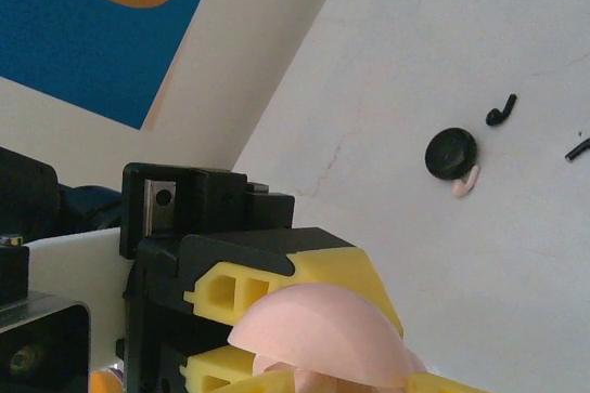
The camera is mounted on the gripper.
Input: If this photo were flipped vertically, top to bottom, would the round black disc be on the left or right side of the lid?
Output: Right.
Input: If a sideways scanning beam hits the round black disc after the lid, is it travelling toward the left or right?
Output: Right.
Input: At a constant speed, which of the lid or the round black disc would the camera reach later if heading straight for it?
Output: The round black disc.
